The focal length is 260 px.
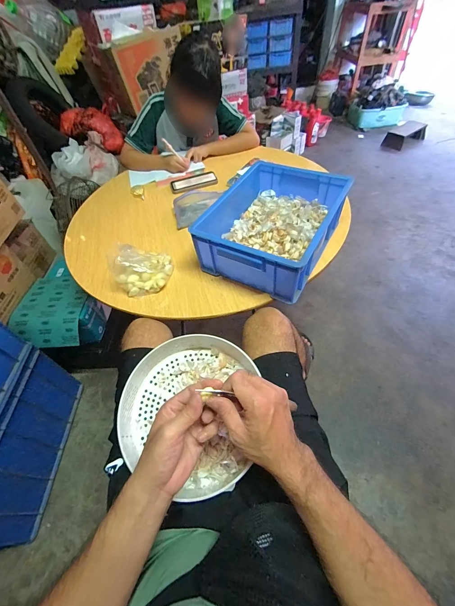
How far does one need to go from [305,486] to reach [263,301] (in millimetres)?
357

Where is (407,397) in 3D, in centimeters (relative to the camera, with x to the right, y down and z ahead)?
(64.9, 34.2, 93.0)

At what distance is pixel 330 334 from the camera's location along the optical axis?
3.539 feet

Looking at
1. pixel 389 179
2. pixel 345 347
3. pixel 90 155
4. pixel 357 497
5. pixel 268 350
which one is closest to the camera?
pixel 268 350

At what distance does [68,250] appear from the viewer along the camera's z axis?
2.555 feet

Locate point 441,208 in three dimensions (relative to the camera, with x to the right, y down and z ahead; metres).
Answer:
(1.414, -0.623, 1.703)

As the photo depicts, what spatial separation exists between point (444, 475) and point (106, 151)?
206.0cm

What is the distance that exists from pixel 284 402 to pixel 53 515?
37.52 inches

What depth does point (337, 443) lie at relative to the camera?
858 millimetres

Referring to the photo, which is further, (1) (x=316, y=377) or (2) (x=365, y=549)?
(1) (x=316, y=377)

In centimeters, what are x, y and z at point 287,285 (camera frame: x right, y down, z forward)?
(12.5, -3.6, 53.8)

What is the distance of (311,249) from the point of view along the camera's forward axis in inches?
19.31

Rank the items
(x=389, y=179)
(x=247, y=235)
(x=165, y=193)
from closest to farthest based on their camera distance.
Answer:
(x=247, y=235), (x=165, y=193), (x=389, y=179)

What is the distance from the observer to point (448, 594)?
0.654m

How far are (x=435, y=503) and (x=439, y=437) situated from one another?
0.646 feet

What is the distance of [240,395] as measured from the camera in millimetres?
311

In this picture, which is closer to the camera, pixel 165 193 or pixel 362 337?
pixel 165 193

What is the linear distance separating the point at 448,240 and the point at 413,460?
1257 millimetres

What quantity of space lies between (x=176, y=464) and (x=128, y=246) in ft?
1.550

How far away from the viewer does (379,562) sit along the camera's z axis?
26.9cm

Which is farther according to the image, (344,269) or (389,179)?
(389,179)

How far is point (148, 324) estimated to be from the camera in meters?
0.561

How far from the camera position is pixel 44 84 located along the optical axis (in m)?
1.429
